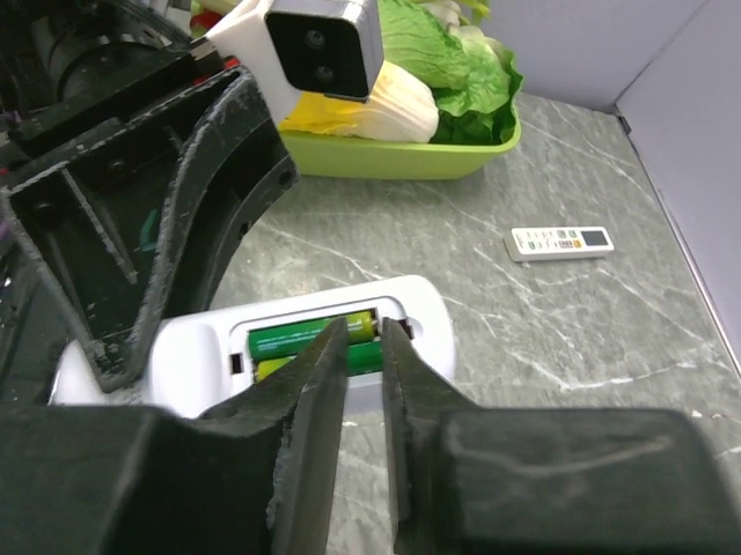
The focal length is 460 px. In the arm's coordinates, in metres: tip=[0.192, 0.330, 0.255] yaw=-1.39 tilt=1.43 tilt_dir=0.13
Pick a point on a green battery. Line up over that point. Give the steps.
Green battery: at (279, 341)
Going straight down, the gripper lands at: (355, 342)
Gap right in the image ~ -0.024 m
Gap up in the image ~ 0.000 m
Image right, in the arm's axes = (cos(yaw), sin(yaw)) = (cos(-1.39), sin(-1.39)) = (0.180, -0.984)
Image up, in the arm's axes = (-sin(yaw), cos(yaw)) = (0.984, 0.180)
Move = gap right * image right + gap up * image up = -0.024 * (0.180, -0.984) + 0.000 * (0.984, 0.180) = (-0.004, 0.024) m
Goal = tip + move = (0.192, 0.330) + (-0.004, 0.024) = (0.188, 0.354) m
Distance to move = sqrt((-0.004)**2 + 0.024**2) = 0.024 m
Lined up before the move (within 0.02 m)? 0.024 >= 0.02, so no
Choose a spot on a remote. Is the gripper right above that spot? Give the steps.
Remote: at (528, 243)
Going straight down, the gripper lands at: (355, 342)
Gap right in the image ~ 0.258 m
Gap up in the image ~ 0.244 m
Image right, in the arm's axes = (cos(yaw), sin(yaw)) = (cos(-1.39), sin(-1.39)) = (0.180, -0.984)
Image up, in the arm's axes = (-sin(yaw), cos(yaw)) = (0.984, 0.180)
Move = gap right * image right + gap up * image up = 0.258 * (0.180, -0.984) + 0.244 * (0.984, 0.180) = (0.287, -0.210) m
Goal = tip + move = (0.192, 0.330) + (0.287, -0.210) = (0.479, 0.120) m
Distance to move = sqrt(0.287**2 + (-0.210)**2) = 0.356 m
Lined up (within 0.02 m)? 0.356 >= 0.02, so no
